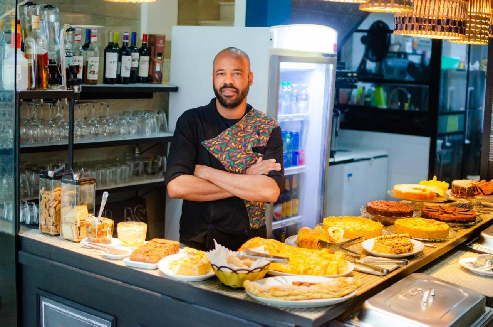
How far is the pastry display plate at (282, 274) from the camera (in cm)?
229.1
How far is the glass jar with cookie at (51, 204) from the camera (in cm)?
277.9
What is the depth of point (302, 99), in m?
5.11
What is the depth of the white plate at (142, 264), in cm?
237.1
